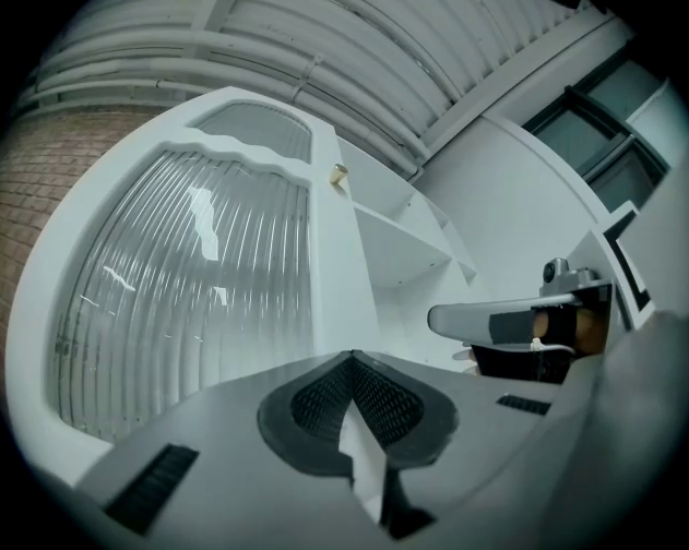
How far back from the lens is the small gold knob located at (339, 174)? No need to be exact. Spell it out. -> Eighteen centimetres.
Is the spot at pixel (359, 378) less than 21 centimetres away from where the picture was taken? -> Yep.
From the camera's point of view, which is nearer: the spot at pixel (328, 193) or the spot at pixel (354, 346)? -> The spot at pixel (354, 346).
